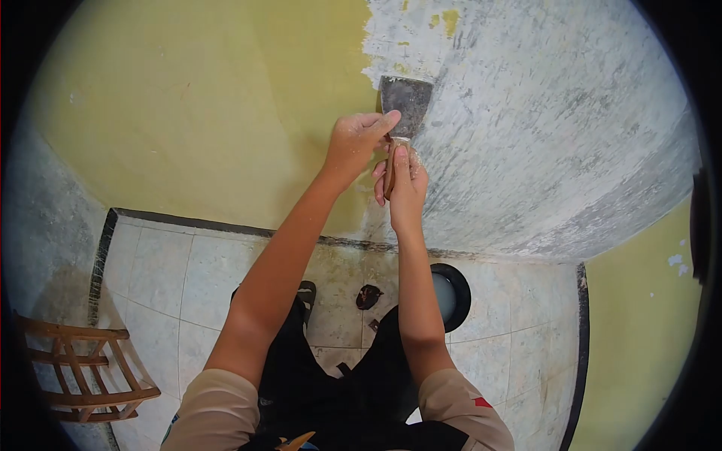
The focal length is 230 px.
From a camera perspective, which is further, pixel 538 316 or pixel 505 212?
pixel 538 316

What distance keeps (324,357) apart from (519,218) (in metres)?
0.848

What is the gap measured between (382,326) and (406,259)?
0.307 metres

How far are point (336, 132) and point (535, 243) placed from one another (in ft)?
3.168

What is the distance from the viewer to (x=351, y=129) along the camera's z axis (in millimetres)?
296

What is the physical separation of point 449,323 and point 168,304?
1.175m

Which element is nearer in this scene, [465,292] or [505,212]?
[505,212]

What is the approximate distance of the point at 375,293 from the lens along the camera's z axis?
0.860m

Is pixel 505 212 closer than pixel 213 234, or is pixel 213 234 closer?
pixel 505 212

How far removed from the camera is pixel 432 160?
43.5 centimetres

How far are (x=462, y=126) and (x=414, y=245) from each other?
0.733ft

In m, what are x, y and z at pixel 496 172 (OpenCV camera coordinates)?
(0.315, -0.121, 0.438)

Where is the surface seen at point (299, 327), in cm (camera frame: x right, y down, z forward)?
(-12.0, 21.2, 44.0)

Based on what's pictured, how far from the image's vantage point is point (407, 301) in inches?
15.56

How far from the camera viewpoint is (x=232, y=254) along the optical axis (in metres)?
0.870

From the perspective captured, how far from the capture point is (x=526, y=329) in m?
0.896

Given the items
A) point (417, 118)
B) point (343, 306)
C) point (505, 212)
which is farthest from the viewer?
point (343, 306)

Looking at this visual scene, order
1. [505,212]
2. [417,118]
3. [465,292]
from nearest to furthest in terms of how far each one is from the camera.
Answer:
[417,118] < [505,212] < [465,292]

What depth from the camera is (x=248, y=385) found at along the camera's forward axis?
201mm

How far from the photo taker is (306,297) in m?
0.802

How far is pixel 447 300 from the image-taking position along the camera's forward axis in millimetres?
734

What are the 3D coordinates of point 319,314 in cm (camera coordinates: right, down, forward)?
(-14.2, 34.2, 84.1)

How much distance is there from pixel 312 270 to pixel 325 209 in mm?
645
